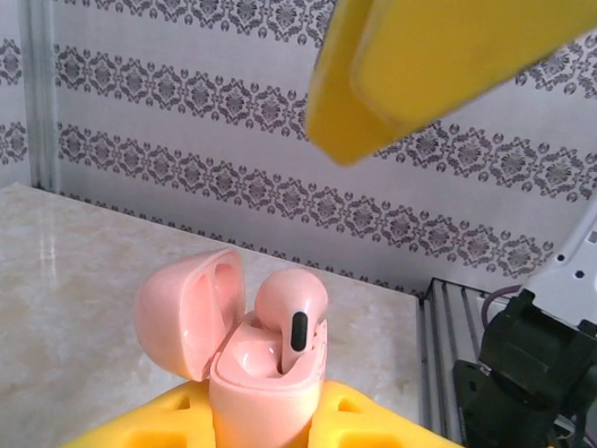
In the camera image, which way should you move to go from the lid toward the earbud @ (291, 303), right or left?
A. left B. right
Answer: B
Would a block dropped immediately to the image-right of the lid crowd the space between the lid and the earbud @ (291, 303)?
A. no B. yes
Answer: B
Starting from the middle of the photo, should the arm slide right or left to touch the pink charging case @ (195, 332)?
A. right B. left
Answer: B
